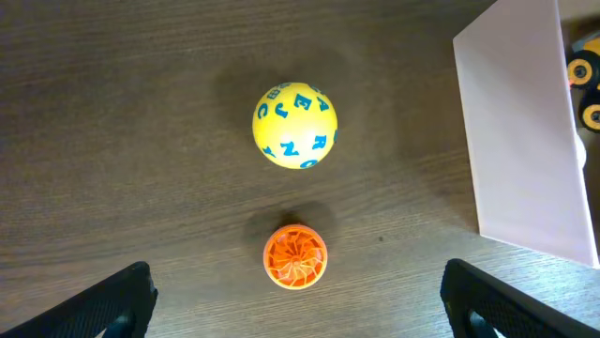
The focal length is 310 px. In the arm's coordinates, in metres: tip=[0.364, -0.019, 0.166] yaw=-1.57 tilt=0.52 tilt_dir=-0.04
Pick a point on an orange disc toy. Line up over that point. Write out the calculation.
Orange disc toy: at (295, 255)
Going straight down, the gripper lands at: (295, 223)
Gap right in the picture: about 0.000 m
Gap up in the picture: about -0.024 m
Picture right, in the arm's axes = (cos(yaw), sin(yaw)) = (cos(-1.57), sin(-1.57)) = (0.001, -1.000)
Picture up, in the arm's axes = (-sin(yaw), cos(yaw)) = (1.000, 0.001)
Move = gap right * picture right + gap up * picture up = 0.000 * (0.001, -1.000) + (-0.024) * (1.000, 0.001) = (-0.024, 0.000) m
Target = tip + move = (0.364, -0.019) + (-0.024, 0.000) = (0.340, -0.019) m
Distance to move = sqrt((-0.024)^2 + 0.000^2) = 0.024 m
Lined up before the move (within 0.02 m)? 0.024 >= 0.02, so no
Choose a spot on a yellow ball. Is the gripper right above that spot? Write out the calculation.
Yellow ball: at (294, 124)
Going straight down, the gripper lands at: (295, 223)
Gap right in the picture: about -0.002 m
Gap up in the picture: about 0.073 m
Picture right, in the arm's axes = (cos(yaw), sin(yaw)) = (cos(-1.57), sin(-1.57)) = (0.001, -1.000)
Picture up, in the arm's axes = (-sin(yaw), cos(yaw)) = (1.000, 0.001)
Move = gap right * picture right + gap up * picture up = -0.002 * (0.001, -1.000) + 0.073 * (1.000, 0.001) = (0.073, 0.002) m
Target = tip + move = (0.364, -0.019) + (0.073, 0.002) = (0.437, -0.017) m
Distance to move = sqrt(0.073^2 + 0.002^2) = 0.073 m
Lined up (within 0.02 m)? 0.073 >= 0.02, so no
